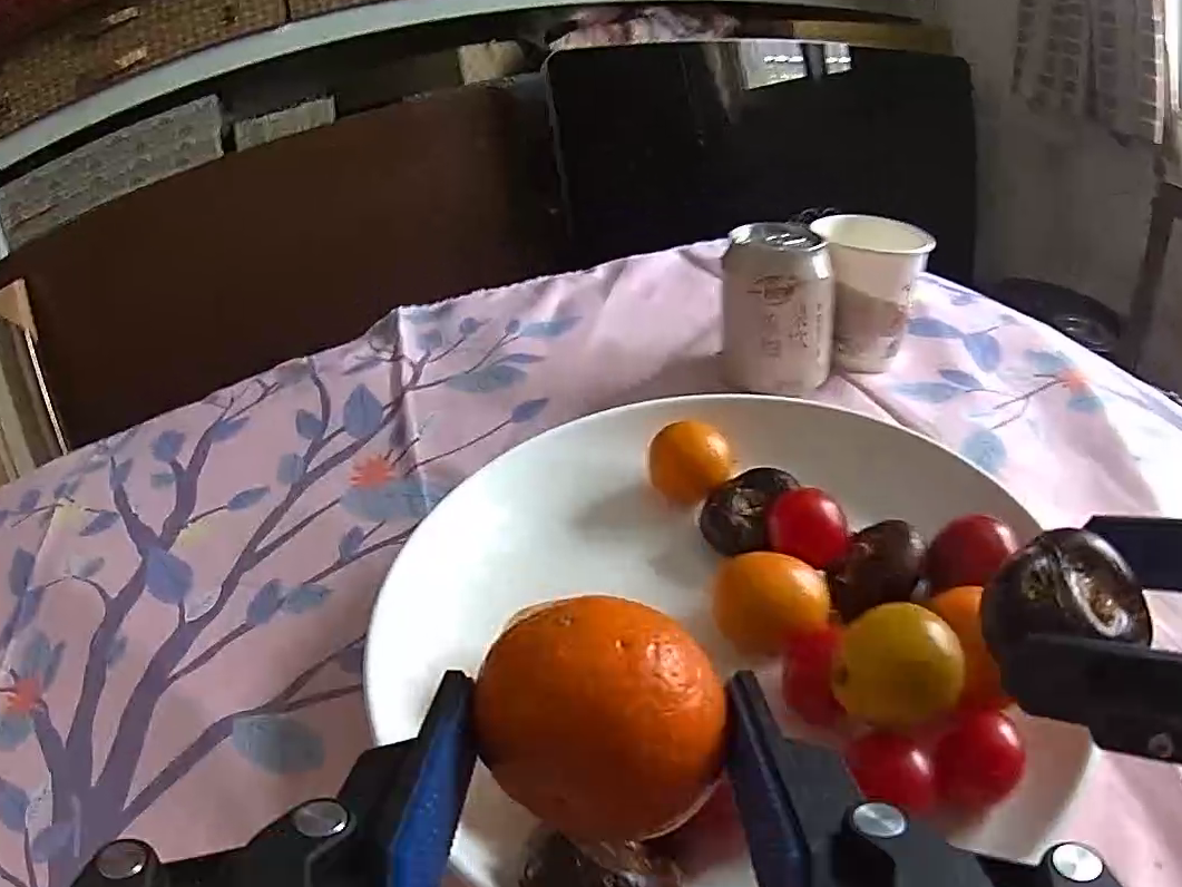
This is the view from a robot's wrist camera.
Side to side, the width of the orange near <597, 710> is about 4 cm.
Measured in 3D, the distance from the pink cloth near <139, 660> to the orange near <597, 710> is 27 cm.
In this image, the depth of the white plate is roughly 30 cm.
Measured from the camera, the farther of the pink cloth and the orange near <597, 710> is the pink cloth.
